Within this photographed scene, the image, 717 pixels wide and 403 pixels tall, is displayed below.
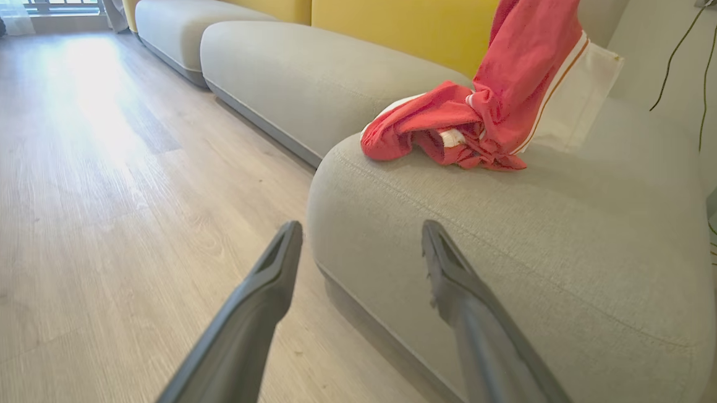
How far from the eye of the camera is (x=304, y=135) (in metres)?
0.95

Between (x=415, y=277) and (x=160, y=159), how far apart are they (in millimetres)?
1015

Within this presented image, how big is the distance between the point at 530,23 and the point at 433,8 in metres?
0.95

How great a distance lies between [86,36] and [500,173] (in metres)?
3.36

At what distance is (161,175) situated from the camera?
0.96 m

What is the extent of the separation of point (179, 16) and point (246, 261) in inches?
57.93

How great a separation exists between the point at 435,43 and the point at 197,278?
112.5cm

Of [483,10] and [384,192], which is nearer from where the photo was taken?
[384,192]

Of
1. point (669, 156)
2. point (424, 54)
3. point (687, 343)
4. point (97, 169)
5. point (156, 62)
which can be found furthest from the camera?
point (156, 62)

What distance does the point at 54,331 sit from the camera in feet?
1.79

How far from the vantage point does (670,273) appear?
29.8cm

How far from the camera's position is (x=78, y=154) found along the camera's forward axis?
3.334 feet

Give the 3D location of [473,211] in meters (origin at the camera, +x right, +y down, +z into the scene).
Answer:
(0.140, 0.012, 0.366)

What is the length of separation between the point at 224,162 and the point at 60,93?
3.556 ft

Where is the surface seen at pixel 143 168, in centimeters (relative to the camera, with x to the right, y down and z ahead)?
(-69.8, -10.8, 98.6)

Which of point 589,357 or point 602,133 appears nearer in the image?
point 589,357

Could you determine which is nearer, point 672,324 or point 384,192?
point 672,324

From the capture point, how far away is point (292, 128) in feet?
3.27

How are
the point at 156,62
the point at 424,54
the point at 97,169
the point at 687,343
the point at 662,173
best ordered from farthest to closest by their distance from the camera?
the point at 156,62
the point at 424,54
the point at 97,169
the point at 662,173
the point at 687,343

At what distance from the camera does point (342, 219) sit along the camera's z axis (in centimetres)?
47.9

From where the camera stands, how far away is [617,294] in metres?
0.29

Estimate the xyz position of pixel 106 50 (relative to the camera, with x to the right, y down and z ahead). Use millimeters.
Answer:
(-1760, -1048, 2060)

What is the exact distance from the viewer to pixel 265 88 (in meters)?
1.05
